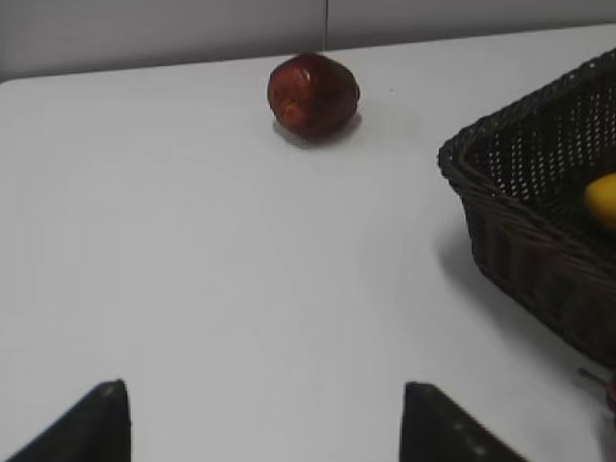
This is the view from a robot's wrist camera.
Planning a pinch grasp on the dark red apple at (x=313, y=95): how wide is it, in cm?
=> 8.3
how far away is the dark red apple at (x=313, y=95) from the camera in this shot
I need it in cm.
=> 55.2
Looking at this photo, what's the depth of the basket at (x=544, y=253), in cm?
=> 33.8
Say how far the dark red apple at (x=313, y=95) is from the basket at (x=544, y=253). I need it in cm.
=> 28.2
